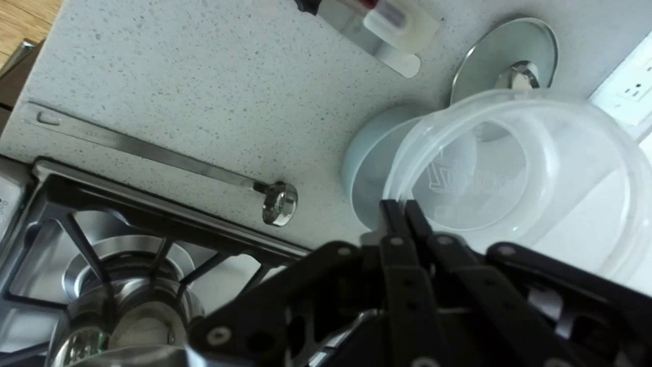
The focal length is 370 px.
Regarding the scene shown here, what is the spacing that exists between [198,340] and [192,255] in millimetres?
415

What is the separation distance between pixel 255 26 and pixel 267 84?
0.060m

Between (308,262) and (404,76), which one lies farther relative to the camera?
(404,76)

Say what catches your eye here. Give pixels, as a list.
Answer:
- clear plastic container [473,179]

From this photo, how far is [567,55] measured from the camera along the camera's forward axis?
533mm

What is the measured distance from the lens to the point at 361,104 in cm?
45.5

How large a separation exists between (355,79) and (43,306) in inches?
16.78

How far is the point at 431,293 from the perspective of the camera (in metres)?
0.094

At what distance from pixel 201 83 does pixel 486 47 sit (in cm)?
34.0

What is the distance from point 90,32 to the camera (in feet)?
1.059

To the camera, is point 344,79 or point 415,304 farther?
point 344,79

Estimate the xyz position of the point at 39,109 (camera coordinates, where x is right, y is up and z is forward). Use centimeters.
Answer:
(-26.2, 6.9, 33.9)

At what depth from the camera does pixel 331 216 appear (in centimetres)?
53.8

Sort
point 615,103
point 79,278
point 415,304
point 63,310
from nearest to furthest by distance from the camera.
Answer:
point 415,304
point 63,310
point 79,278
point 615,103

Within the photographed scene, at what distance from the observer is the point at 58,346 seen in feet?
1.248

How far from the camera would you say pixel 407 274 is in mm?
101

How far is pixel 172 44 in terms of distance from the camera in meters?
0.349

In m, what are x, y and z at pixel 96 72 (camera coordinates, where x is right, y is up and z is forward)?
(-0.212, 0.102, 0.340)
